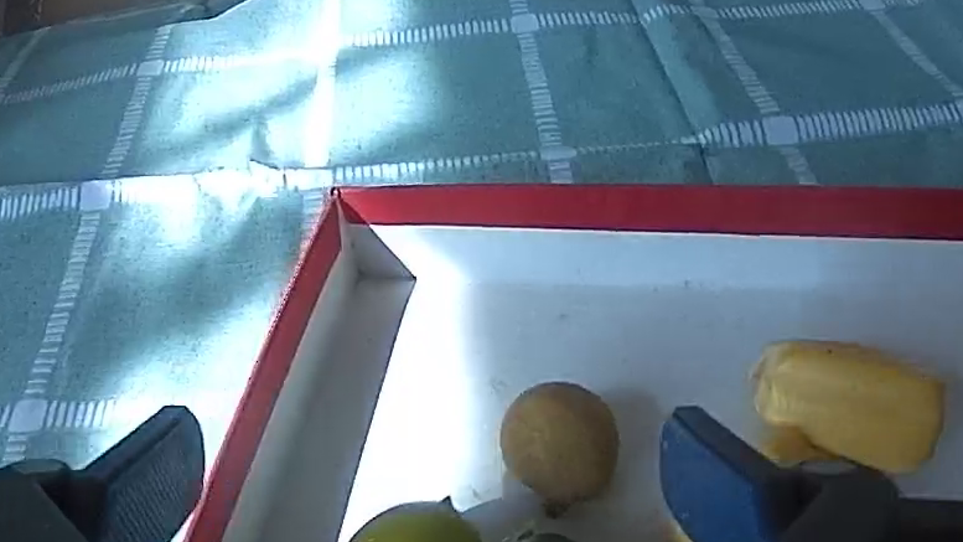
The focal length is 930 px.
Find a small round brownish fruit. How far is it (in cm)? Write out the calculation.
Location: (562, 440)
Edge pixels: (535, 385), (585, 501)
Apparent size = sqrt((585 - 535)^2 + (501 - 385)^2) = 126 px
True size: about 3.1 cm
Distance = focal length * true size / apparent size = 930 * 3.1 / 126 = 22.9 cm
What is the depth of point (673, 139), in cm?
34.9
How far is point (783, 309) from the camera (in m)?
0.267
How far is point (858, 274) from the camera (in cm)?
26.6
